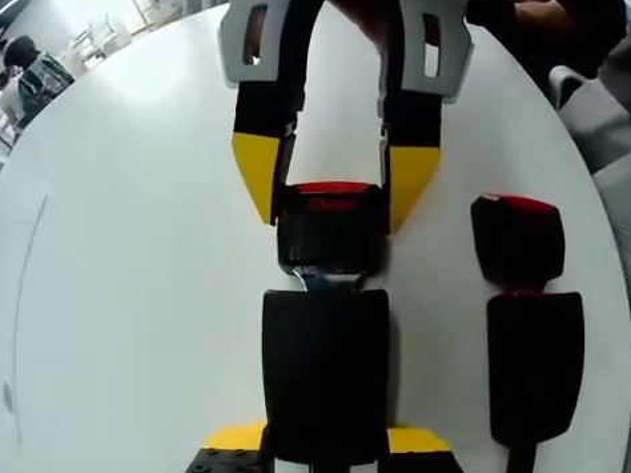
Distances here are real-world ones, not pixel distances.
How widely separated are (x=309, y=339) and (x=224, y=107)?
0.632 feet

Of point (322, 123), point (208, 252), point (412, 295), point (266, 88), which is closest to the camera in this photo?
point (266, 88)

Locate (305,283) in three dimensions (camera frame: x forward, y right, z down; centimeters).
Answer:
(12.5, -0.4, 2.1)

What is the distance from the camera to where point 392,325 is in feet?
0.414

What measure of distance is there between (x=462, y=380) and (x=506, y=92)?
247mm

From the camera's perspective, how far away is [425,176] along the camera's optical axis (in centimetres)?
10.9

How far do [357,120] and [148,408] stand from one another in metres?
0.223

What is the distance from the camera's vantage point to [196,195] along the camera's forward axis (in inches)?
6.69

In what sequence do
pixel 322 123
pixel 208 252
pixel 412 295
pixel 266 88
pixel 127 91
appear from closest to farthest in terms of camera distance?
1. pixel 266 88
2. pixel 412 295
3. pixel 208 252
4. pixel 322 123
5. pixel 127 91

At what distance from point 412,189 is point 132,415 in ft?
0.639

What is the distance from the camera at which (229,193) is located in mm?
167

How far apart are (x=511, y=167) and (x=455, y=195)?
0.059 meters

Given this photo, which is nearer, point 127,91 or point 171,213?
point 171,213

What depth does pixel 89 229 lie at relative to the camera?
176 mm

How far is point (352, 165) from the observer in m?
0.165

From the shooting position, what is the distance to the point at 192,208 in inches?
6.55

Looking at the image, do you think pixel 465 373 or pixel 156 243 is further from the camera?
pixel 156 243

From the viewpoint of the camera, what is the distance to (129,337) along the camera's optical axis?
13.7 cm

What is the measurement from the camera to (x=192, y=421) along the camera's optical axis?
0.377ft

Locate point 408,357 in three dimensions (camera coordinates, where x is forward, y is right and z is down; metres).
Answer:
(0.119, 0.044, 0.056)

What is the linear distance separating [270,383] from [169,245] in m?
0.109

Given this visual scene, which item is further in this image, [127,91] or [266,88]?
[127,91]

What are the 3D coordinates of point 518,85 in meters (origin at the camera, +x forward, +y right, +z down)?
(0.199, 0.196, -0.163)
